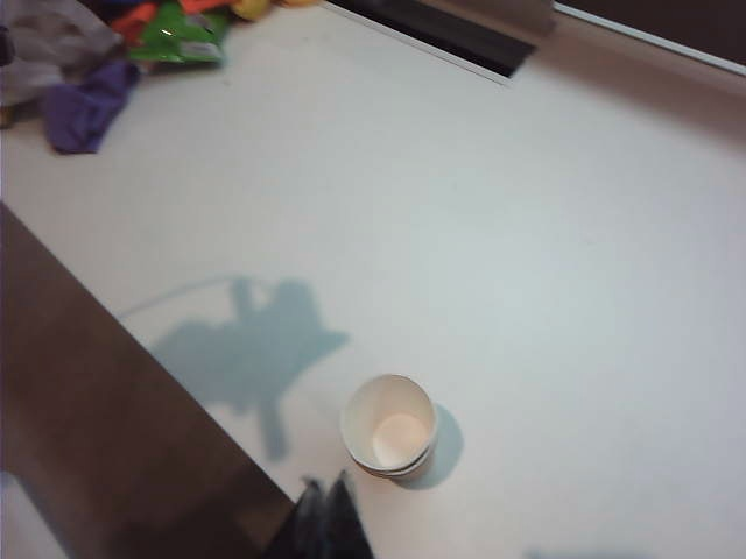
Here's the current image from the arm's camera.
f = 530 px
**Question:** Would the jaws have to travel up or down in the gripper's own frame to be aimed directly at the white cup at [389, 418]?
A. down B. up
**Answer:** A. down

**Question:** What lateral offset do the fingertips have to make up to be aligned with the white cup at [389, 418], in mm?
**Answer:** 12 mm right.

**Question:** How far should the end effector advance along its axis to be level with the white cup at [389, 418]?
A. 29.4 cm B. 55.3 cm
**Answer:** A. 29.4 cm

